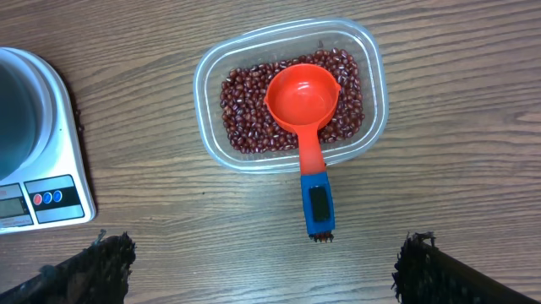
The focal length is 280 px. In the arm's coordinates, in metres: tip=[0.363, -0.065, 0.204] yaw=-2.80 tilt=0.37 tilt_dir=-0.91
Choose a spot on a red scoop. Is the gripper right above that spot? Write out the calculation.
Red scoop: at (303, 97)
Going straight down, the gripper lands at: (292, 168)
Gap right in the picture ~ 0.011 m
Gap up in the picture ~ 0.073 m
Picture right, in the arm's axes = (cos(yaw), sin(yaw)) = (cos(-2.80), sin(-2.80)) = (-0.942, -0.335)
Picture up, in the arm's axes = (-sin(yaw), cos(yaw)) = (0.335, -0.942)
Move = gap right * picture right + gap up * picture up = 0.011 * (-0.942, -0.335) + 0.073 * (0.335, -0.942) = (0.014, -0.072) m
Goal = tip + move = (0.363, -0.065) + (0.014, -0.072) = (0.377, -0.137) m
Length of the move = sqrt(0.014**2 + (-0.072)**2) = 0.073 m
Lined up (within 0.02 m)? 0.073 >= 0.02, so no
